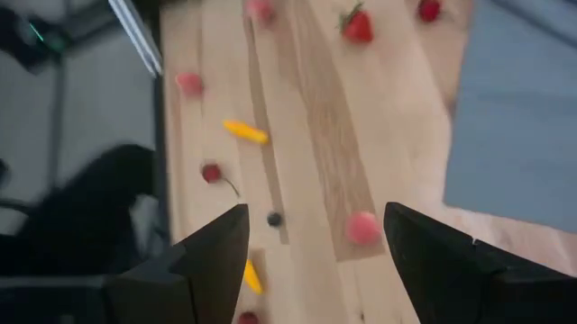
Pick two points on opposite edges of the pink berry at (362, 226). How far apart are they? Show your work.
Actual size ≈ 3.1 cm
Opposite edges: (360, 213), (365, 246)
Size in pixels = sqrt((365 - 360)^2 + (246 - 213)^2) = 33 px
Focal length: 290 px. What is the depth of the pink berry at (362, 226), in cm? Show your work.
Distance from the camera = focal length * actual size / size in pixels = 290 * 3.1 / 33 = 27.2 cm
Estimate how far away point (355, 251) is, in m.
0.275
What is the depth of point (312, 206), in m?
0.299
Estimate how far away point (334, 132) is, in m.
0.310
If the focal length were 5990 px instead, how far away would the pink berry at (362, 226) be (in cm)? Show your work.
Distance from the camera = focal length * actual size / size in pixels = 5990 * 3.1 / 33 = 562.7 cm
